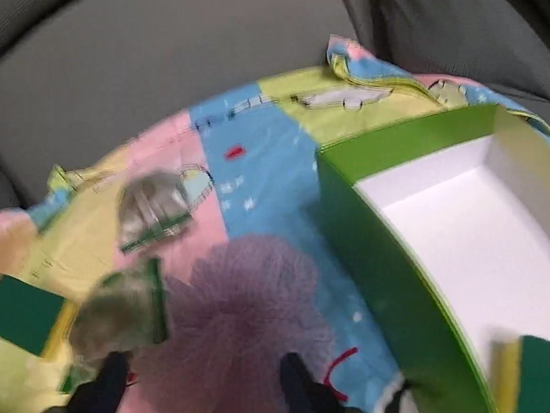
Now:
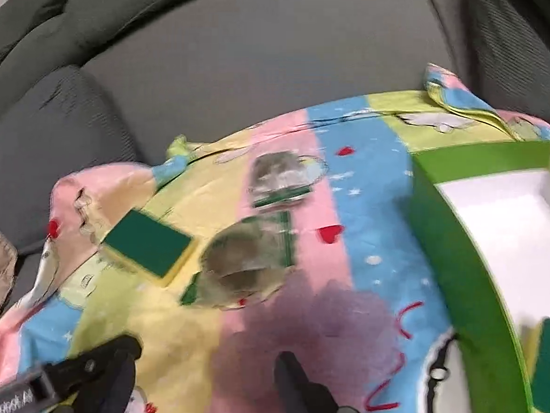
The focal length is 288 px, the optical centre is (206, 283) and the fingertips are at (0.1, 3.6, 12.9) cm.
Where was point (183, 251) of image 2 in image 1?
[58, 317]
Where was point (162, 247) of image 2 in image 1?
[36, 315]
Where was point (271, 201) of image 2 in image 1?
[146, 240]
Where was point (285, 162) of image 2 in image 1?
[156, 187]
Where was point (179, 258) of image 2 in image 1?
[55, 326]
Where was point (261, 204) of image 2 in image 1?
[135, 246]
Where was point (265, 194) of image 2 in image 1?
[137, 233]
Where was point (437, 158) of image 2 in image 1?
[350, 151]
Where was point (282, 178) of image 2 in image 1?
[155, 208]
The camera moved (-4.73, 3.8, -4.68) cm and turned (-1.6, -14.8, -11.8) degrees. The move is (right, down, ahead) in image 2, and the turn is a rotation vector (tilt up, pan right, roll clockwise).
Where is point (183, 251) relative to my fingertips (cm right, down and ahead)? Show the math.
Same point in image 1: (58, 317)
Lens distortion: too large to triangulate
Depth by eye: about 31.6 cm
Right of the camera = (x - centre x) * depth / focal length = (183 - 206) * 31.6 / 288 = -2.5 cm
Down from the camera = (y - centre y) * depth / focal length = (251 - 283) * 31.6 / 288 = -3.5 cm
Offset = (right, down, depth) - fingertips = (-2.5, -3.5, 31.6) - (0.1, 3.6, 12.9) = (-2.6, -7.1, 18.7) cm
Between the fingers? no
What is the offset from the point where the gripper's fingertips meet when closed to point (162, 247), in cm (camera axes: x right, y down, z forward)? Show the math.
Same point in image 1: (36, 315)
Lens distortion: too large to triangulate
Depth by eye: about 31.7 cm
Right of the camera: about -5.0 cm
Down from the camera: about -4.1 cm
Offset = (right, down, depth) - fingertips = (-5.0, -4.1, 31.7) - (0.1, 3.6, 12.9) = (-5.1, -7.7, 18.8) cm
Between the fingers? no
